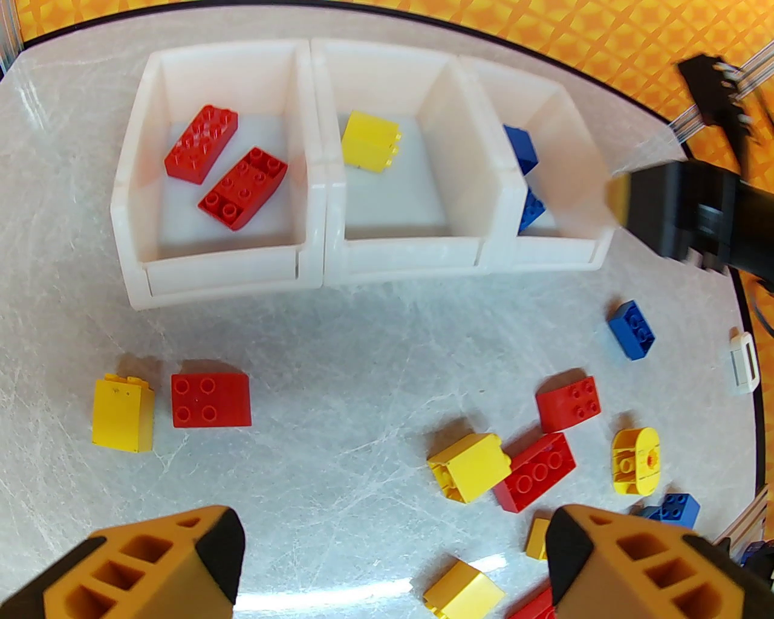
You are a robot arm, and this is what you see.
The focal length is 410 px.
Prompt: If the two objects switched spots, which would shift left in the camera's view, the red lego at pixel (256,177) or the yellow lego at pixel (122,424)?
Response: The red lego.

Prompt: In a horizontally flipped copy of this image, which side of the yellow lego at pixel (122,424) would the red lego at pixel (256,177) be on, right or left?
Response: Left.

